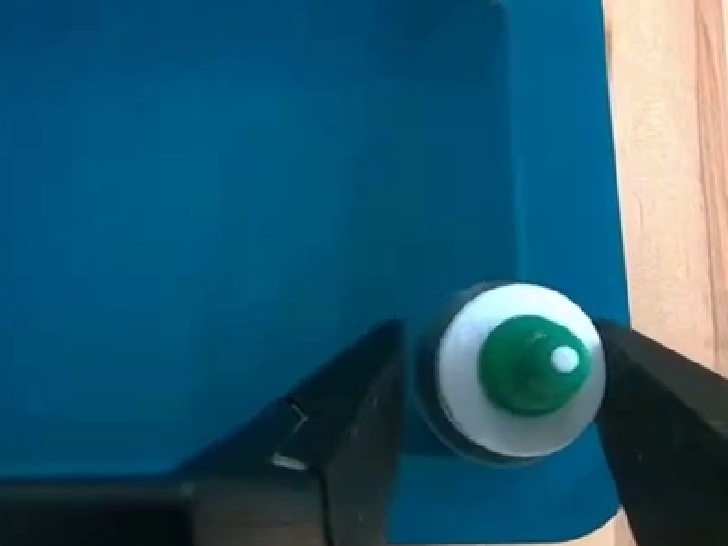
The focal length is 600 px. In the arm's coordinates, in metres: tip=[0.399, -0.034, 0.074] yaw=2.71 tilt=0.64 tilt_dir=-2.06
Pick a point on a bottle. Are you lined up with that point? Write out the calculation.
Bottle: pixel (515, 369)
Spot straight below the gripper: (509, 353)
Gap right in the picture ≈ -0.002 m
Gap up in the picture ≈ -0.004 m
Picture right, in the arm's axes = (cos(yaw), sin(yaw)) = (cos(2.71), sin(2.71)) = (-0.908, 0.418)
Picture up, in the arm's axes = (-sin(yaw), cos(yaw)) = (-0.418, -0.908)
Move = gap right × picture right + gap up × picture up = -0.002 × (-0.908, 0.418) + (-0.004) × (-0.418, -0.908) = (0.003, 0.003) m
New position = tip + move = (0.399, -0.034) + (0.003, 0.003) = (0.402, -0.031) m
Distance to move = √(0.003² + 0.003²) = 0.004 m
Lined up (within 0.02 m)? 0.004 < 0.02, so yes
